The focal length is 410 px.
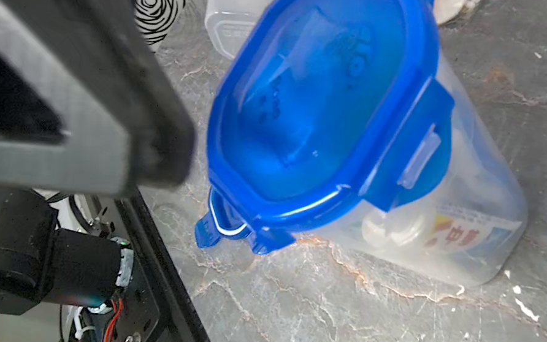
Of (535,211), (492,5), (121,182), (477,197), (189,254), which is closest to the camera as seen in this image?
(121,182)

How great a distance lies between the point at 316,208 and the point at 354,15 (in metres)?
0.057

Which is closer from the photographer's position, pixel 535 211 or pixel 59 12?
pixel 59 12

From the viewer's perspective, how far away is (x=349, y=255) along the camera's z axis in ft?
0.890

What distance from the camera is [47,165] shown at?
0.319ft

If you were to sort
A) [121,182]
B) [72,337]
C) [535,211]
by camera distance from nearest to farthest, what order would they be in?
[121,182], [535,211], [72,337]

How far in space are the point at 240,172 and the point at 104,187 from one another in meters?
0.046

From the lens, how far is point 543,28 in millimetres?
223

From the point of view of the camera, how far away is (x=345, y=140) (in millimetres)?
107

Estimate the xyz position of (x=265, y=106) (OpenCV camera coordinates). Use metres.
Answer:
(-0.001, -0.019, 0.136)

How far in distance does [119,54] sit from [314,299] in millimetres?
219

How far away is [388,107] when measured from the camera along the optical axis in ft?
0.324

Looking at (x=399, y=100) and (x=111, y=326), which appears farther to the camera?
(x=111, y=326)

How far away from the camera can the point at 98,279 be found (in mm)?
426

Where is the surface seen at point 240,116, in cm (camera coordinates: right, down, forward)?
(-0.9, -1.6, 14.3)

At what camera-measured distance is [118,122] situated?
8.6 cm

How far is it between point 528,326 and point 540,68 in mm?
138

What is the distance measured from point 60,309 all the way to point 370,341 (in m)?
0.413

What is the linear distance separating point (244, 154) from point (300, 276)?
18.0cm

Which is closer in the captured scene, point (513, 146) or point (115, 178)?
point (115, 178)

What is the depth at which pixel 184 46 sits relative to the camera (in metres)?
0.569

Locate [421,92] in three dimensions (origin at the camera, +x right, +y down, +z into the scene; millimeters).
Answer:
(37, -18, 97)

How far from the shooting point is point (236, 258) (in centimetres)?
35.3
